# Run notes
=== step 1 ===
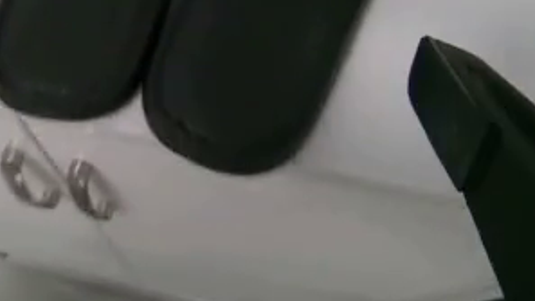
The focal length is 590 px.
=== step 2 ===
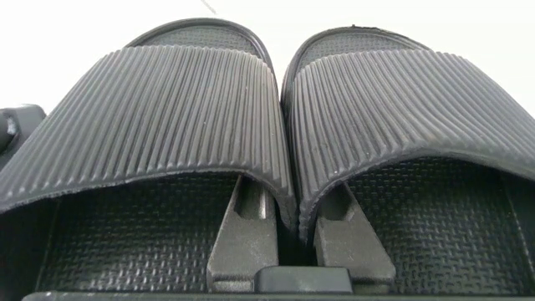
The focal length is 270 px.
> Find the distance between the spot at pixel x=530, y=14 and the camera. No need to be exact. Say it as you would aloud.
twelve inches
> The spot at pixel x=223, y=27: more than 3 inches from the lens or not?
yes
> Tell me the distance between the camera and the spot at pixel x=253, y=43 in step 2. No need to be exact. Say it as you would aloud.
six inches
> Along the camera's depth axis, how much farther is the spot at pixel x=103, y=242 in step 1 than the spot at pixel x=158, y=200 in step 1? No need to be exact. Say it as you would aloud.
eight inches
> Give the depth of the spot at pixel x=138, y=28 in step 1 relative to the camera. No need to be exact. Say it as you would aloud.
eleven inches
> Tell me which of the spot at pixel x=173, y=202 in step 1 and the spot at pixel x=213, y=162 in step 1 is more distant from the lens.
the spot at pixel x=173, y=202 in step 1
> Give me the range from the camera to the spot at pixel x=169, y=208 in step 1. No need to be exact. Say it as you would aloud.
seventeen inches
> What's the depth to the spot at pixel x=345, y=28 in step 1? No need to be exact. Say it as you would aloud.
twelve inches
